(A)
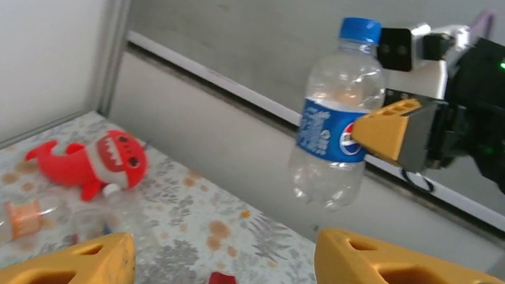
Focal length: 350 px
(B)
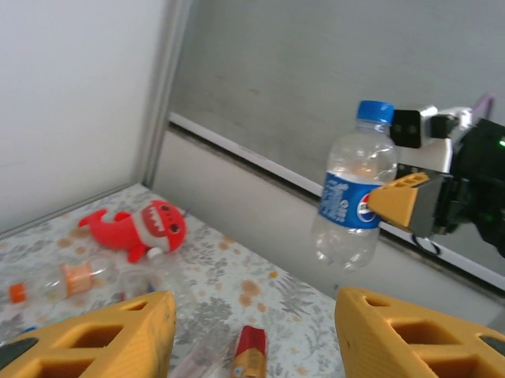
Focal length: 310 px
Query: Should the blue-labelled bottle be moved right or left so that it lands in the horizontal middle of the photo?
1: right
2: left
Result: 2
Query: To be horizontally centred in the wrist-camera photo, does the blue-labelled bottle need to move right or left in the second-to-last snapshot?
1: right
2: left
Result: 2
